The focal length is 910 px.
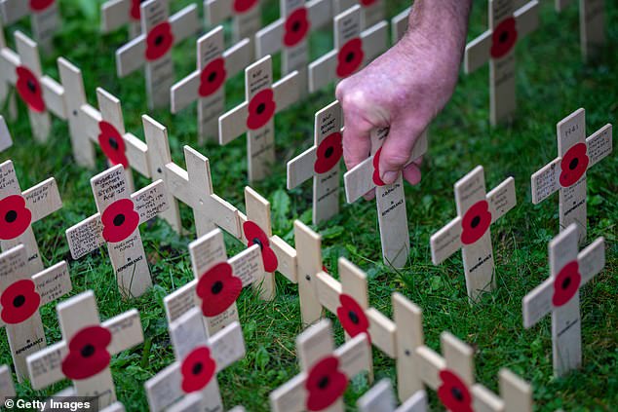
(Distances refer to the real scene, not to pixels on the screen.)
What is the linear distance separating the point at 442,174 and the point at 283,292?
35.5 inches

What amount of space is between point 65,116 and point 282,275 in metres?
1.20

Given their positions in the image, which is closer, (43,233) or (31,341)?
(31,341)

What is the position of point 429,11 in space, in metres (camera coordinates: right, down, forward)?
(0.37, -0.61, 2.83)

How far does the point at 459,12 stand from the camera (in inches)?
112

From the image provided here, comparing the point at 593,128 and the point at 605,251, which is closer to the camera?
the point at 605,251

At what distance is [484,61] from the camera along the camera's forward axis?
143 inches

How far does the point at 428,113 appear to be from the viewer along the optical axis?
272 centimetres

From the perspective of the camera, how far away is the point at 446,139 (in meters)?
3.75

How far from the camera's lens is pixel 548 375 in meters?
2.60

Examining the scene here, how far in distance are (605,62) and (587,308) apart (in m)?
1.65

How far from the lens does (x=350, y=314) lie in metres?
2.54

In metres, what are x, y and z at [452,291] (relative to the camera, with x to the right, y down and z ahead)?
(0.46, 0.27, 2.91)

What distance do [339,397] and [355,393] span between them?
0.26 m

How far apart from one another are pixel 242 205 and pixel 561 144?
128 cm

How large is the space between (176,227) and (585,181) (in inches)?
55.7

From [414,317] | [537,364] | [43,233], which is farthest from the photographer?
[43,233]

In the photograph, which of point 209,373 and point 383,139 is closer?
point 209,373

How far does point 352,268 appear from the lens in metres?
2.37

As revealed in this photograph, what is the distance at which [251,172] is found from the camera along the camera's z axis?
11.6 feet

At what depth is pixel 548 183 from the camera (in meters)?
2.73

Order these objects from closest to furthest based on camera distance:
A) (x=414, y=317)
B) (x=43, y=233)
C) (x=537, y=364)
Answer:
1. (x=414, y=317)
2. (x=537, y=364)
3. (x=43, y=233)

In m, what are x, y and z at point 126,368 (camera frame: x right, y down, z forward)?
(-0.55, 0.49, 2.75)
